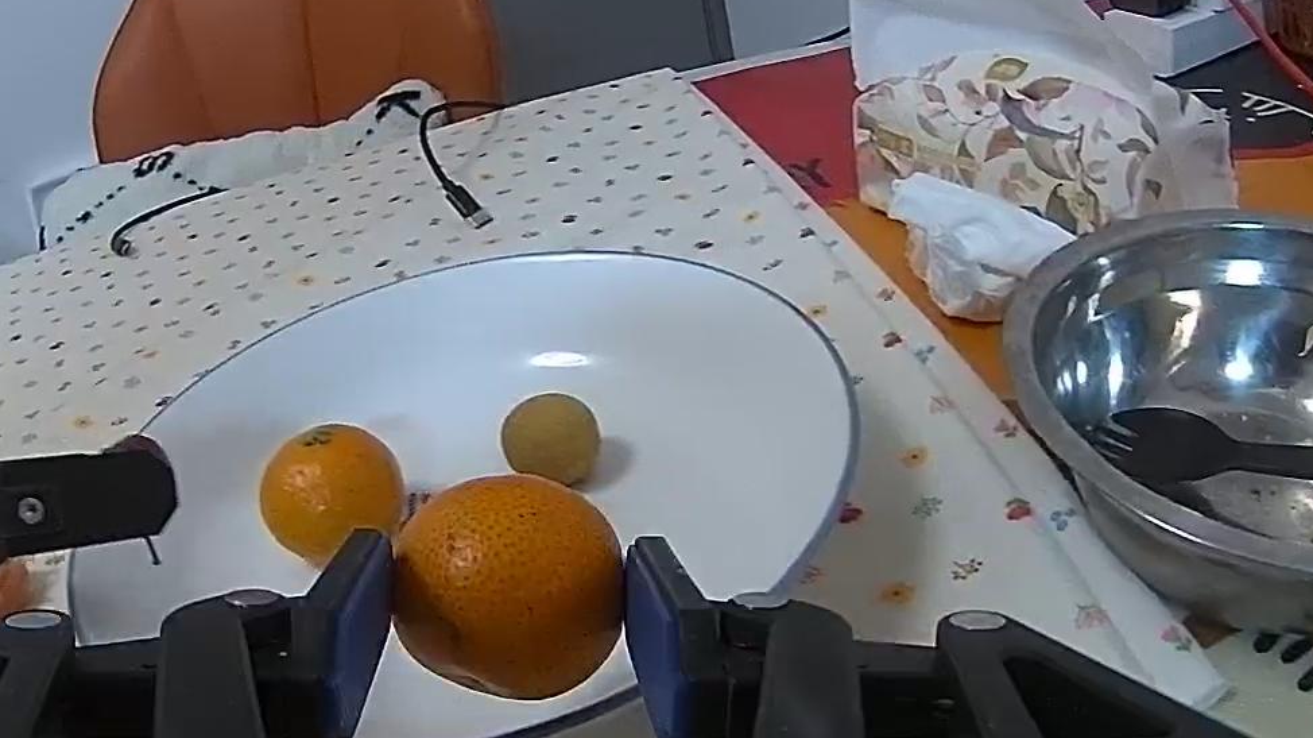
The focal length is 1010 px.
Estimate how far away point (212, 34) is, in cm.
104.3
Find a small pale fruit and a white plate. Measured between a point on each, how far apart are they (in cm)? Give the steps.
Small pale fruit: at (549, 436), depth ≈ 27.7 cm
White plate: at (721, 400), depth ≈ 28.0 cm
Difference in the image plane ≈ 5.0 cm
Depth difference = 28.0 − 27.7 = 0.3 cm
Straight-line distance = √(difference in the image plane² + depth difference²) = √(5.0² + 0.3²) = 5.0 cm
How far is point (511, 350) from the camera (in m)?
0.331
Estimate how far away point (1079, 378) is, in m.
0.232
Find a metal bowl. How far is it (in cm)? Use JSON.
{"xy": [1297, 332], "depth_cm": 21.5}
